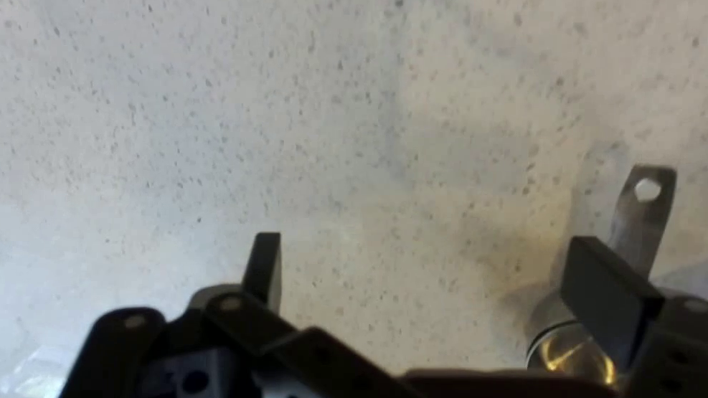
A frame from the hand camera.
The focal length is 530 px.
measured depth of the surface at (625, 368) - 13.3 cm
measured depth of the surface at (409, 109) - 25.0 cm
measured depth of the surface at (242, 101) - 27.7 cm
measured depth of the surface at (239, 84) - 27.4 cm
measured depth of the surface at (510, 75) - 23.0 cm
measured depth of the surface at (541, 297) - 26.8 cm
